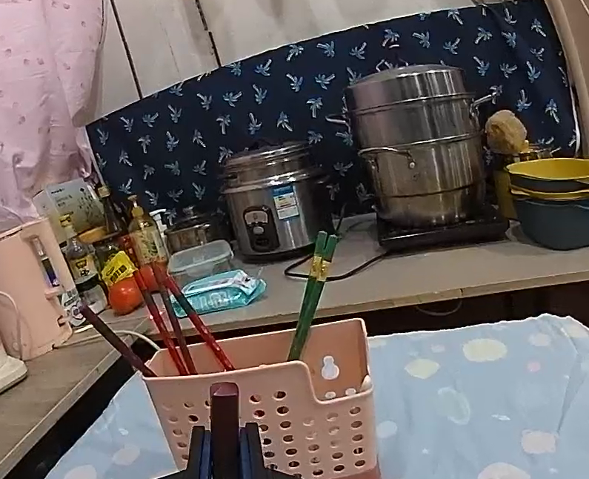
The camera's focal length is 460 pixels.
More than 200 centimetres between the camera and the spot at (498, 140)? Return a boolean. False
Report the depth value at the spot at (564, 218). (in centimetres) 75.0 centimetres
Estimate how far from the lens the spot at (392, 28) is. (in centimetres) 116.1 centimetres
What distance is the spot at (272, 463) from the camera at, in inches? 14.0 inches
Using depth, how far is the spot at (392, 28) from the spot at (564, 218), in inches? 27.7 inches
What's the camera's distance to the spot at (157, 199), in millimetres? 1437 millimetres
